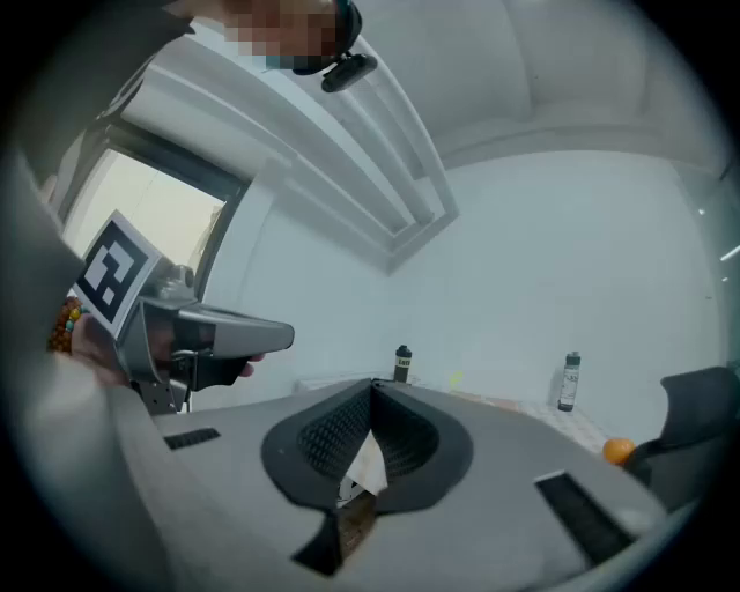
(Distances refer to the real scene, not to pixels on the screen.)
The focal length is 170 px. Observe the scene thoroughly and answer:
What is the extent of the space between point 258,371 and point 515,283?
130.9cm

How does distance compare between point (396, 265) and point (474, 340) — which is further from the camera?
point (396, 265)

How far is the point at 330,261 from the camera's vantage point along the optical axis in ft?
3.023

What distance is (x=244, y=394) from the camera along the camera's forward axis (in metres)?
0.551

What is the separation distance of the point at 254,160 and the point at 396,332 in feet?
4.056

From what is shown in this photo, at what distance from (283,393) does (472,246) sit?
1308mm

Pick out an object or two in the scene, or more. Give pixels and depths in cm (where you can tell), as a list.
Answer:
- clear bottle (568, 383)
- dark bottle (400, 363): 85.7 cm

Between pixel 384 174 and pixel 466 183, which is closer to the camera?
pixel 384 174

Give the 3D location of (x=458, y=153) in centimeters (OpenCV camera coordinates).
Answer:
(87.1, -140.9, 135.1)

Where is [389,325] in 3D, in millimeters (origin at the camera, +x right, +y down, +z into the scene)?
(128, 221, 1222)

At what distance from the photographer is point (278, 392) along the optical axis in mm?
659

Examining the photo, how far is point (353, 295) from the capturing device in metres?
1.041

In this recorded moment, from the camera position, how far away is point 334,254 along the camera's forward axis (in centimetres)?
94.6

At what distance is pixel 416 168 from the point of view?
4.947ft

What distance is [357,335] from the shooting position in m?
1.056

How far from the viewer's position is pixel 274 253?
690 millimetres

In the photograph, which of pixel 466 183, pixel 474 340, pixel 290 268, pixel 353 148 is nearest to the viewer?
pixel 290 268

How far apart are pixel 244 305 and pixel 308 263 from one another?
13.92 inches
